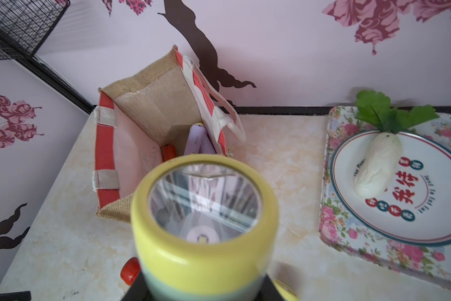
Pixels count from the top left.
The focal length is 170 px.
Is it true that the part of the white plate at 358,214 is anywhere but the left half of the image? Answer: yes
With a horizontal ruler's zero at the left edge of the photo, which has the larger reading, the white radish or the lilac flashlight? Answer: the white radish
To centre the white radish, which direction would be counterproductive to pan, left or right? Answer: left
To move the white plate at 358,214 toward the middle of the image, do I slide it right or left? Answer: left
